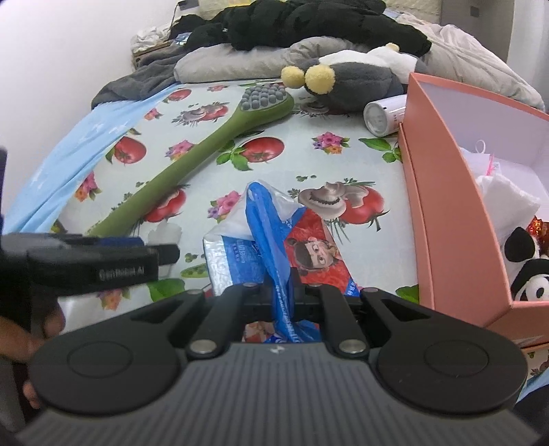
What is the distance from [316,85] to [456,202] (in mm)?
293

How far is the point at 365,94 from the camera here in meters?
0.368

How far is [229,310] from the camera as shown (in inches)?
3.23

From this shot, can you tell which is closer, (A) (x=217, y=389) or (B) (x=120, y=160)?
(A) (x=217, y=389)

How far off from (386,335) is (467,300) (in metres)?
0.097

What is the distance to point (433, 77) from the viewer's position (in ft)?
0.914

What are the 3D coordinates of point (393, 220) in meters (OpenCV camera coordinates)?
(0.130, 0.008, 0.268)

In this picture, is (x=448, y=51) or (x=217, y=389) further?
(x=448, y=51)

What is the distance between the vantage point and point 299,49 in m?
0.548

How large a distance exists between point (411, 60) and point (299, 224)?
1.516 ft

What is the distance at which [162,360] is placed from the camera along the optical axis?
51 millimetres

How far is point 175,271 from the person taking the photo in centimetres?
25.0

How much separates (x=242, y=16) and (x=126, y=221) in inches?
25.32

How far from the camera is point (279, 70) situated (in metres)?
0.580

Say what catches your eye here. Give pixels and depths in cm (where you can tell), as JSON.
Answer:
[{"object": "panda plush", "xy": [528, 274]}, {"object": "orange box", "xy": [446, 206], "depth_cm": 17.3}, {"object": "tissue pack", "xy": [309, 254], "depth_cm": 16.0}]

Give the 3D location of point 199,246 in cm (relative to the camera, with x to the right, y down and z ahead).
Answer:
(-8.7, 3.5, 27.1)

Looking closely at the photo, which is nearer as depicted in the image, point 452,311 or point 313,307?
point 313,307

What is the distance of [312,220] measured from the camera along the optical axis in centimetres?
17.9
